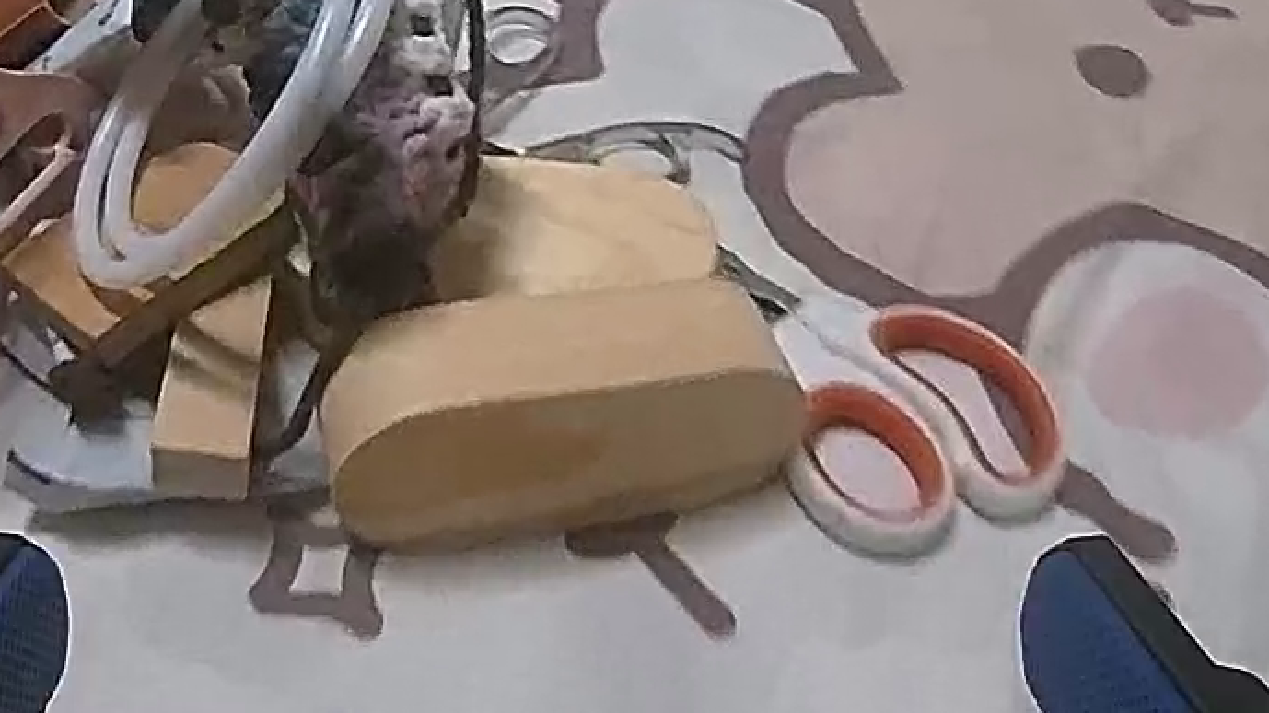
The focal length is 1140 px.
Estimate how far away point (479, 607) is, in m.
0.19
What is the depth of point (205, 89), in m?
0.23
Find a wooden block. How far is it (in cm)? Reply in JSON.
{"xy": [472, 419], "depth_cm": 17.9}
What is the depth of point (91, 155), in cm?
22.7
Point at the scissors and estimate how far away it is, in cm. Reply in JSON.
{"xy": [892, 402], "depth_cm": 21.5}
